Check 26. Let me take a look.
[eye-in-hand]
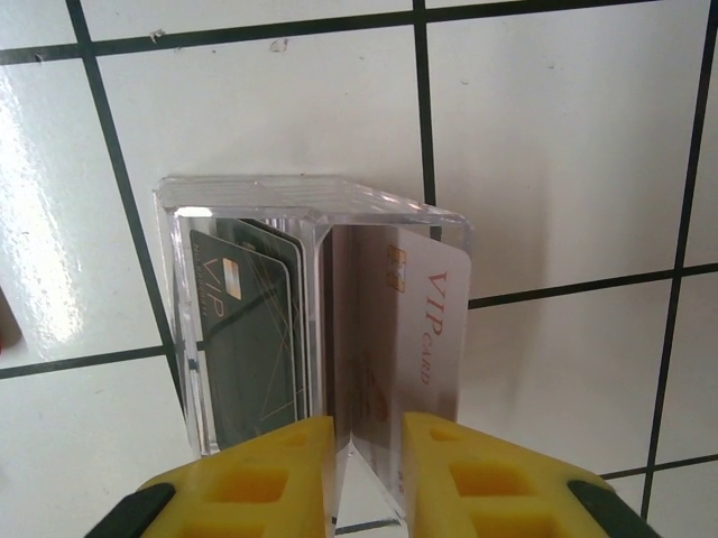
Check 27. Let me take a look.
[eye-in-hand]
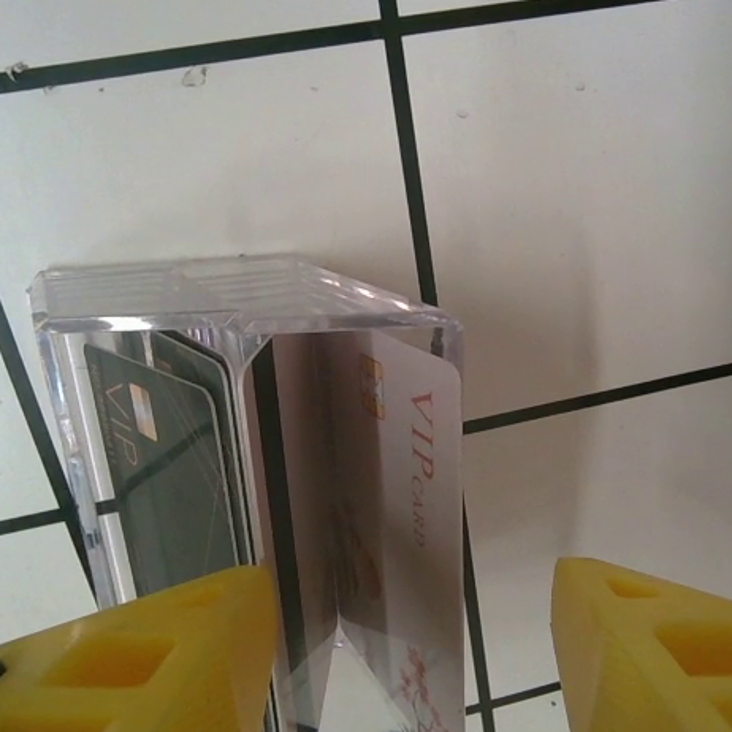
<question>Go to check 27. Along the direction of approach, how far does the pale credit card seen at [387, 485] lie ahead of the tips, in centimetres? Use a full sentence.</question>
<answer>Measured along the approach axis, the fingertips are short of the pale credit card seen at [387, 485] by 3 cm.</answer>
